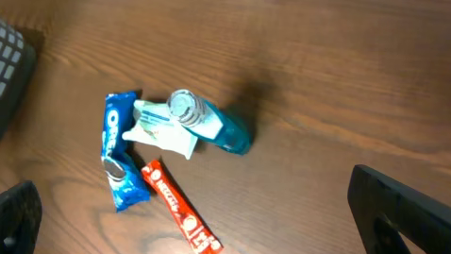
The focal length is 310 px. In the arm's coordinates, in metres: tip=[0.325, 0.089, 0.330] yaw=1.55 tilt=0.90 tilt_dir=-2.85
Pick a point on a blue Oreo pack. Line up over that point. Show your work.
Blue Oreo pack: pixel (126, 183)
Where the gripper would land: (283, 216)
Error right in the image ≈ -0.215 m
Error up in the image ≈ 0.044 m
Image right, in the arm's axes = (cos(yaw), sin(yaw)) = (cos(1.55), sin(1.55)) = (0.021, 1.000)
Image up, in the arm's axes = (-sin(yaw), cos(yaw)) = (-1.000, 0.021)
Move = error right × image right + error up × image up = -0.215 × (0.021, 1.000) + 0.044 × (-1.000, 0.021) = (-0.049, -0.214) m
Target = tip + move = (0.325, 0.089) + (-0.049, -0.214) = (0.276, -0.125) m
Distance to move = √((-0.049)² + (-0.214)²) = 0.220 m
Lined up before the move (within 0.02 m)? 0.220 ≥ 0.02, so no
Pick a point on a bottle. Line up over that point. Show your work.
Bottle: pixel (212, 126)
Where the gripper would land: (283, 216)
Error right in the image ≈ -0.050 m
Error up in the image ≈ 0.085 m
Image right, in the arm's axes = (cos(yaw), sin(yaw)) = (cos(1.55), sin(1.55)) = (0.021, 1.000)
Image up, in the arm's axes = (-sin(yaw), cos(yaw)) = (-1.000, 0.021)
Move = error right × image right + error up × image up = -0.050 × (0.021, 1.000) + 0.085 × (-1.000, 0.021) = (-0.086, -0.048) m
Target = tip + move = (0.325, 0.089) + (-0.086, -0.048) = (0.239, 0.041) m
Distance to move = √((-0.086)² + (-0.048)²) = 0.098 m
Lined up before the move (within 0.02 m)? 0.098 ≥ 0.02, so no
